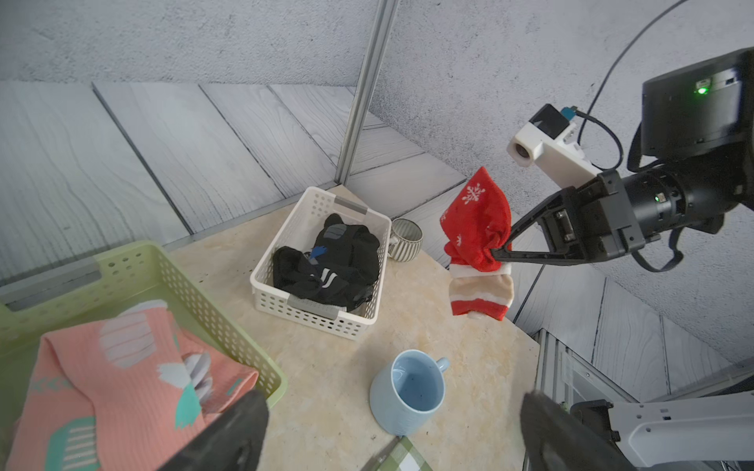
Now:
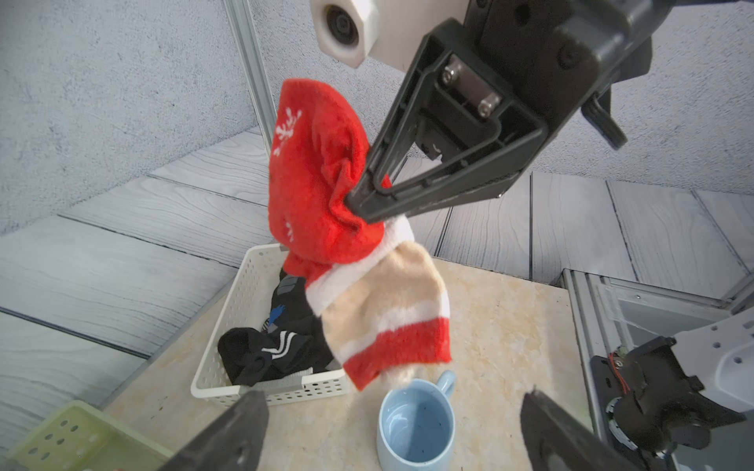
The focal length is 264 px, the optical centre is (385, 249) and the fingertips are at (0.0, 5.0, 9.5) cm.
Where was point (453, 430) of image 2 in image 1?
[441, 400]
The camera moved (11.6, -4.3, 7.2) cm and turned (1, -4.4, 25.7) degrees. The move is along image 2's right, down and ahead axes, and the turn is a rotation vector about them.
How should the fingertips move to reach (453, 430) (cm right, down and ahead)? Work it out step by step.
In image 1: (441, 400)
Lens distortion: small, but non-square pixels can throw off triangulation
Depth ≈ 29.6 cm
Right of the camera ≈ 7.5 cm
Down from the camera ≈ 19.0 cm
From the fingertips = (right, down, depth) - fingertips = (7.5, 19.0, 29.6) - (0.0, 5.0, 9.5) = (7.5, 14.0, 20.1) cm
Between the fingers? no
